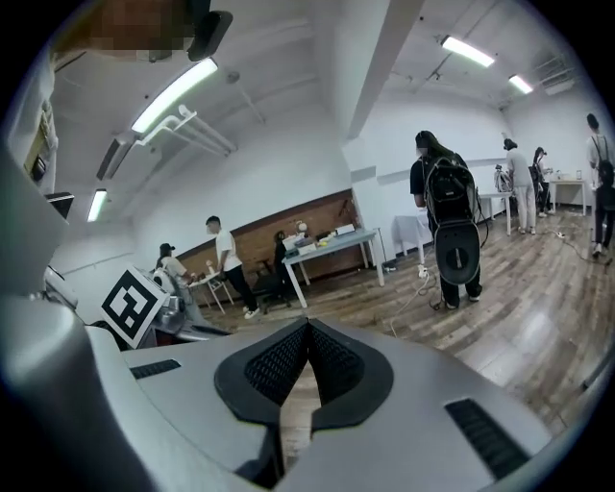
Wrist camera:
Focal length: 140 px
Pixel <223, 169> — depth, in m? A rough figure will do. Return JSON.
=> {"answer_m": 2.1}
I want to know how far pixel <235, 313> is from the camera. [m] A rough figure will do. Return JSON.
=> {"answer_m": 2.2}
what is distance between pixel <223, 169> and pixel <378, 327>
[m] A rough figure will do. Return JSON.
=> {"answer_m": 3.1}
